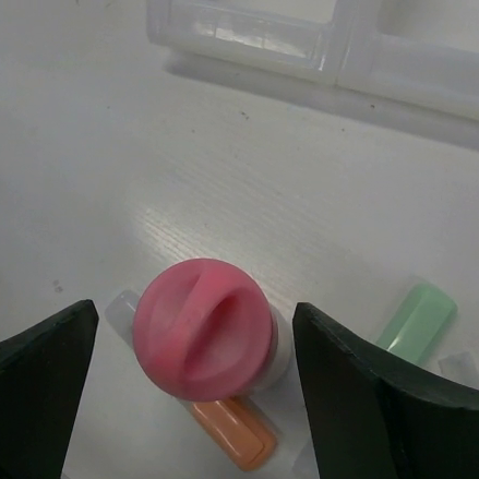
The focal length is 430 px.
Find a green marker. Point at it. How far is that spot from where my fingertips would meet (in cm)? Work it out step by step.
Where the fingertips would meet: at (192, 314), depth ≈ 14.9 cm
Green marker: at (418, 322), depth ≈ 21.8 cm
Ahead = object depth - fingertip depth = 21.8 - 14.9 = 6.9 cm
Right of the fingertips ≈ 11.3 cm
Down from the fingertips ≈ 1.3 cm
Straight-line distance = sqrt(ahead^2 + right^2 + down^2) = sqrt(6.9^2 + 11.3^2 + 1.3^2) = 13.3 cm
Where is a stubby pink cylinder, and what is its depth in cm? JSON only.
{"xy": [205, 327], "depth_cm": 11.5}
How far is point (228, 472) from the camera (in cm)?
22.3
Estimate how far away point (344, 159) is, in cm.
25.2
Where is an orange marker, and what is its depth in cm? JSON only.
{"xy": [235, 431], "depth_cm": 21.6}
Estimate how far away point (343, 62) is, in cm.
23.0
